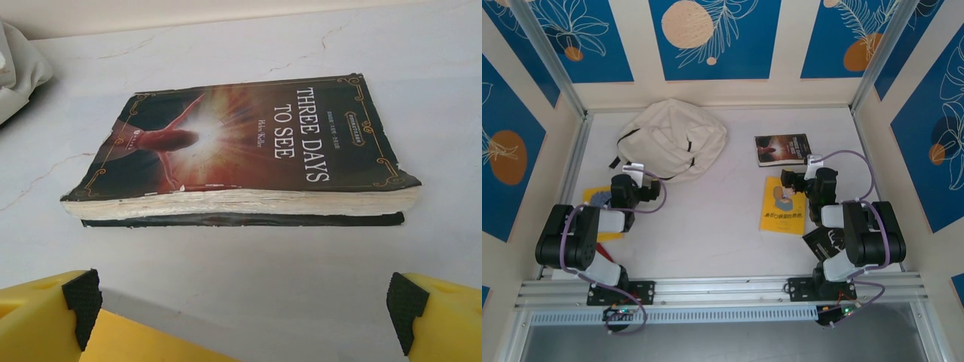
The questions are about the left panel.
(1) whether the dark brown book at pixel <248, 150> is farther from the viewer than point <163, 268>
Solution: Yes
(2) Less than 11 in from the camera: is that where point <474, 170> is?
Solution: Yes
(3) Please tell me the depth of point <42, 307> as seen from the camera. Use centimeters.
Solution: It's 6.9 cm away.
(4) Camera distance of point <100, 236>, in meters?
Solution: Roughly 0.196 m.
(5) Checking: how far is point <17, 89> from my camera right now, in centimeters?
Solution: 28.4 cm, roughly.
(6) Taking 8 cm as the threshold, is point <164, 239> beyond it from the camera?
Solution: Yes
